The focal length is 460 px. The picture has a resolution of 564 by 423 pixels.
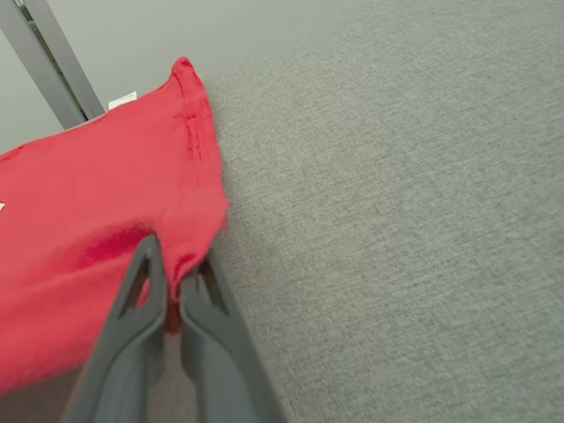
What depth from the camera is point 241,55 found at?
2.341 ft

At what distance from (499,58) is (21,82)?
620 mm

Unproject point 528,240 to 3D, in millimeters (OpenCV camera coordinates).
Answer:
(88, 11, 196)

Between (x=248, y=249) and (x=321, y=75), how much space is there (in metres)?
0.163

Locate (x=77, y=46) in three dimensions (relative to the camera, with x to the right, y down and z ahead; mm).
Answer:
(-295, -247, 631)

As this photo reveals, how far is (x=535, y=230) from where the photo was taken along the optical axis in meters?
0.199

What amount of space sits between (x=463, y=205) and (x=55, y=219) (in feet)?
0.597

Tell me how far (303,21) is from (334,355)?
0.631 meters

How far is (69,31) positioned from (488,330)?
651 mm

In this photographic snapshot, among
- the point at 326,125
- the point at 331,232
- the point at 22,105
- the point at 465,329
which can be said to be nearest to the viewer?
the point at 465,329

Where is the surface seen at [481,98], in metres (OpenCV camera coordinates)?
(0.098, -0.058, 0.267)

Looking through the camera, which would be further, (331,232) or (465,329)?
(331,232)

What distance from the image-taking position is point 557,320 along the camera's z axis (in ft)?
0.565

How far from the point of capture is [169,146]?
0.265m

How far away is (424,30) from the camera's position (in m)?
0.345

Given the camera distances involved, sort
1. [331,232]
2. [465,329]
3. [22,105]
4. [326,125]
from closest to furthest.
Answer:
[465,329] < [331,232] < [326,125] < [22,105]

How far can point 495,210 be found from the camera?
210 mm

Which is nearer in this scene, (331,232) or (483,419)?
(483,419)

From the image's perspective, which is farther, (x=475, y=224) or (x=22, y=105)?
(x=22, y=105)

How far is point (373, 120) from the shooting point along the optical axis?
27.3 centimetres

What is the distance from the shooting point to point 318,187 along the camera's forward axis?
241 millimetres

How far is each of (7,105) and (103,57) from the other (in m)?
0.172

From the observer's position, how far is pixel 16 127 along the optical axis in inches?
26.24
